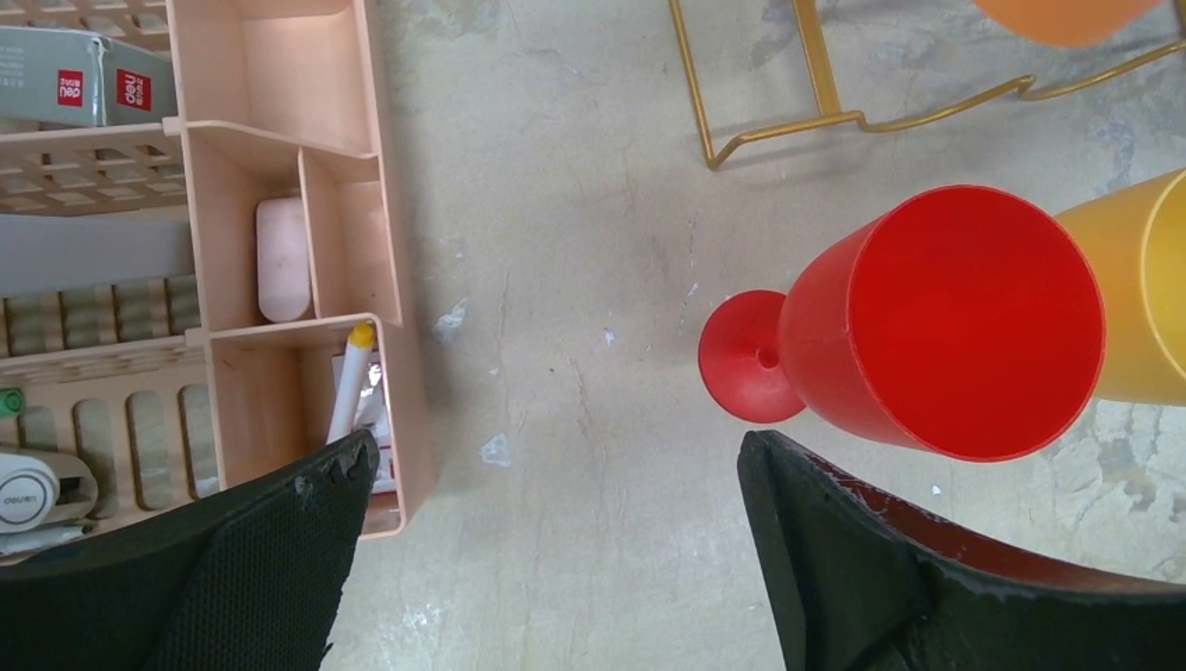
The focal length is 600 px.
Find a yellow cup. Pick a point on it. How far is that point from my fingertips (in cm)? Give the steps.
Where the fingertips would meet: at (570, 443), depth ≈ 14.8 cm
Yellow cup: at (1126, 227), depth ≈ 19.1 cm
Forward = object depth - fingertip depth = 19.1 - 14.8 = 4.3 cm
Right of the fingertips ≈ 17.6 cm
Down from the fingertips ≈ -6.2 cm
Distance = sqrt(forward^2 + right^2 + down^2) = sqrt(4.3^2 + 17.6^2 + (-6.2)^2) = 19.1 cm
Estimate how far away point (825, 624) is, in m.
0.108
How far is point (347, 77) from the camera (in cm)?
29.0
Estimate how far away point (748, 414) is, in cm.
33.1
